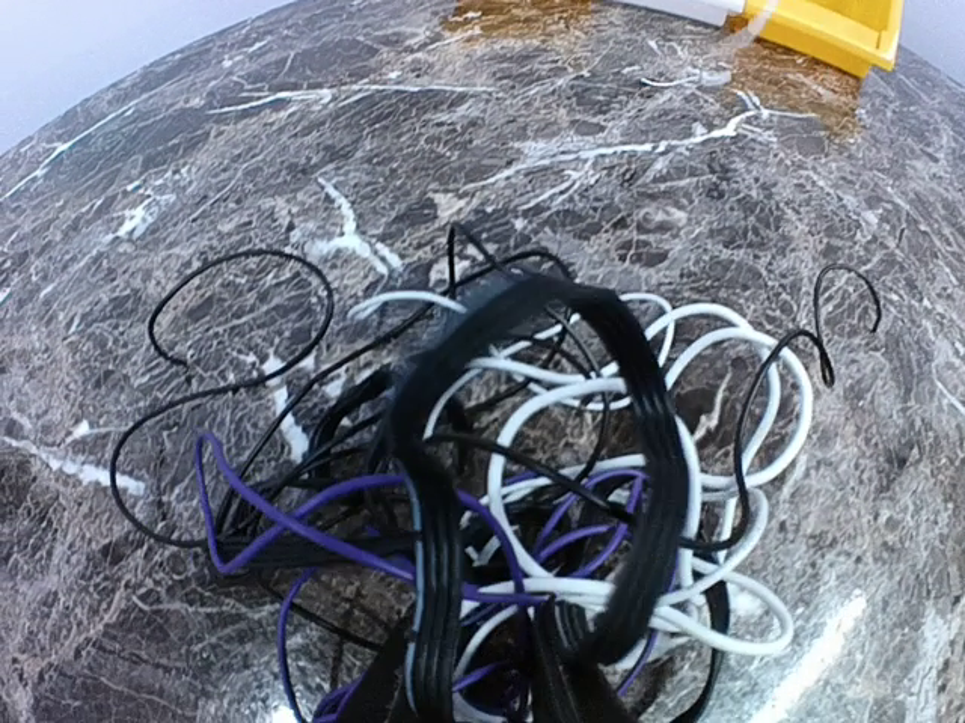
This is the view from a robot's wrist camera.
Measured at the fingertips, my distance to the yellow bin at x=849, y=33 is 16.6 in.
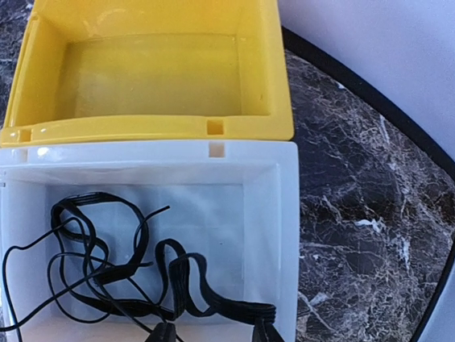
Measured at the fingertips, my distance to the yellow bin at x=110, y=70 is 7.5 in.
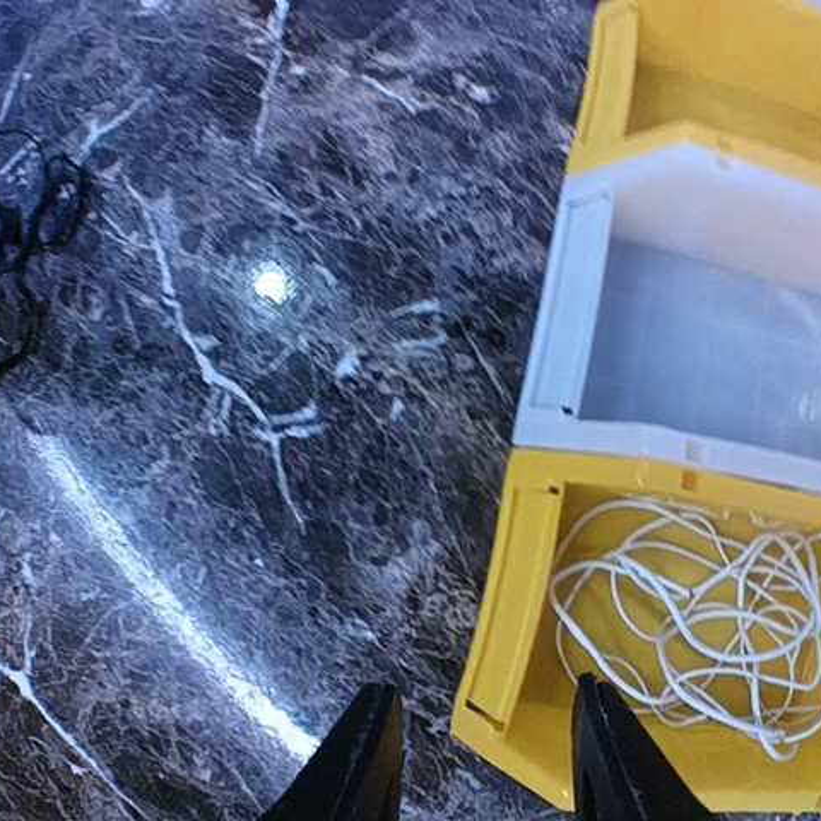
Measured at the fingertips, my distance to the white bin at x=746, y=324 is 9.2 in.
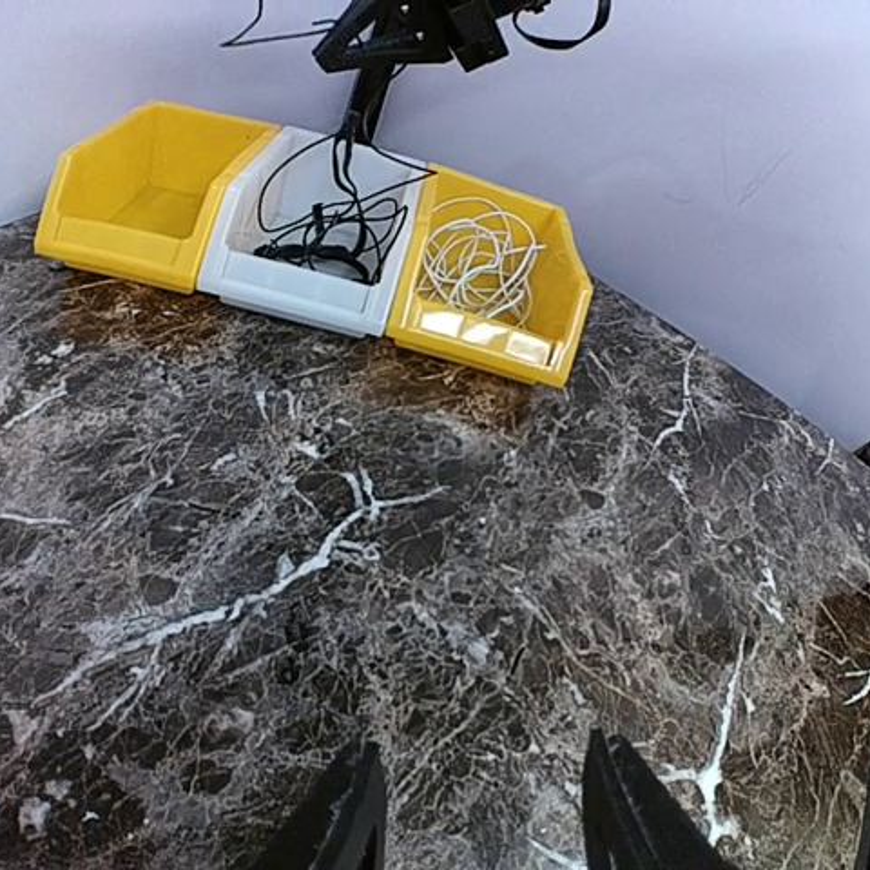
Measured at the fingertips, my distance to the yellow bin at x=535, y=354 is 12.6 in.
